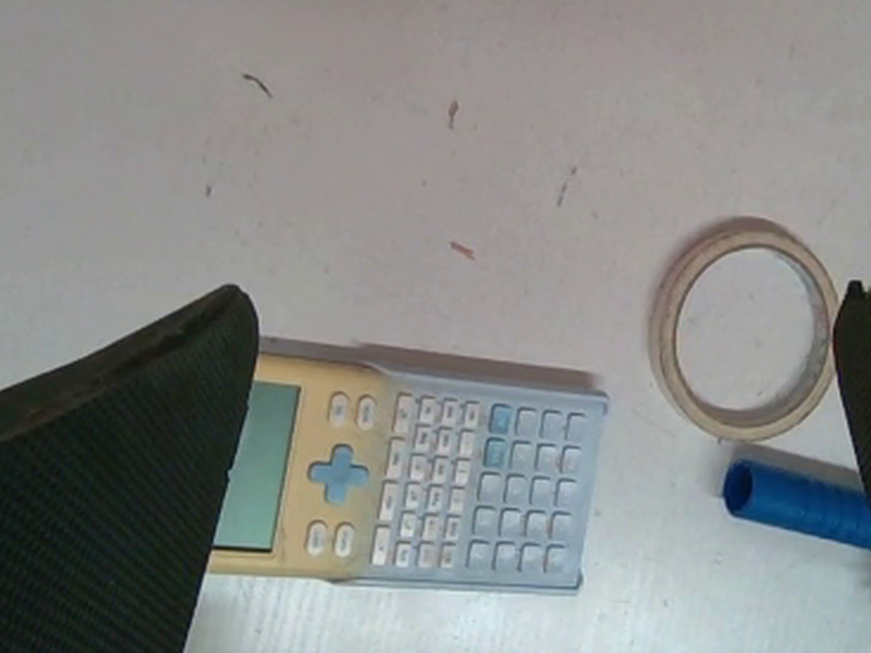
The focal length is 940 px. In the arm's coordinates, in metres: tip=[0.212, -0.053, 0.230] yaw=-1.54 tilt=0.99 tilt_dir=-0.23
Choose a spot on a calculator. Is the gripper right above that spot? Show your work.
Calculator: at (380, 476)
Spot straight below the gripper: (340, 277)
Offset right in the image ≈ 0.013 m
Offset up in the image ≈ -0.073 m
Image right, in the arm's axes = (cos(yaw), sin(yaw)) = (cos(-1.54), sin(-1.54)) = (0.031, -1.000)
Image up, in the arm's axes = (-sin(yaw), cos(yaw)) = (1.000, 0.031)
Move = offset right × image right + offset up × image up = 0.013 × (0.031, -1.000) + (-0.073) × (1.000, 0.031) = (-0.073, -0.015) m
Target = tip + move = (0.212, -0.053) + (-0.073, -0.015) = (0.139, -0.068) m
Distance to move = √((-0.073)² + (-0.015)²) = 0.075 m
Lined up (within 0.02 m)? 0.075 ≥ 0.02, so no
